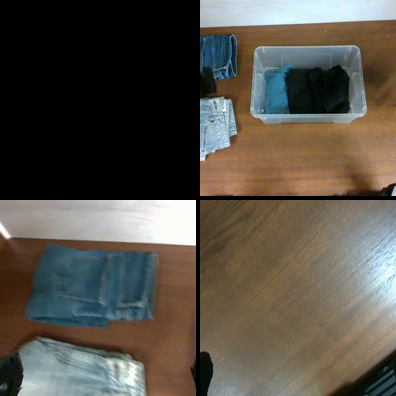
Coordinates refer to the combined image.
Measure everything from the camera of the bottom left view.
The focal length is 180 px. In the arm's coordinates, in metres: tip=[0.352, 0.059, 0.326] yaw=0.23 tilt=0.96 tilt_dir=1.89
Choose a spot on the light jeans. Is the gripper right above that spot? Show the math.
Light jeans: at (82, 371)
Where the gripper would land: (126, 386)
Offset right in the picture ≈ -0.095 m
Offset up in the picture ≈ 0.028 m
Picture right, in the arm's axes = (cos(yaw), sin(yaw)) = (cos(0.23), sin(0.23)) = (0.974, 0.228)
Picture up, in the arm's axes = (-sin(yaw), cos(yaw)) = (-0.228, 0.974)
Move = offset right · picture right + offset up · picture up = -0.095 · (0.974, 0.228) + 0.028 · (-0.228, 0.974) = (-0.099, 0.006) m
Target = tip + move = (0.352, 0.059) + (-0.099, 0.006) = (0.253, 0.065) m
Length of the move = √((-0.099)² + 0.006²) = 0.099 m
Lined up (within 0.02 m)? 0.099 ≥ 0.02, so no
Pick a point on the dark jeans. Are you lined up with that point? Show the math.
Dark jeans: at (93, 288)
Where the gripper would land: (126, 386)
Offset right in the picture ≈ -0.078 m
Offset up in the picture ≈ 0.230 m
Picture right, in the arm's axes = (cos(yaw), sin(yaw)) = (cos(0.23), sin(0.23)) = (0.974, 0.228)
Picture up, in the arm's axes = (-sin(yaw), cos(yaw)) = (-0.228, 0.974)
Move = offset right · picture right + offset up · picture up = -0.078 · (0.974, 0.228) + 0.230 · (-0.228, 0.974) = (-0.128, 0.206) m
Target = tip + move = (0.352, 0.059) + (-0.128, 0.206) = (0.224, 0.265) m
Length of the move = √((-0.128)² + 0.206²) = 0.243 m
Lined up (within 0.02 m)? 0.243 ≥ 0.02, so no
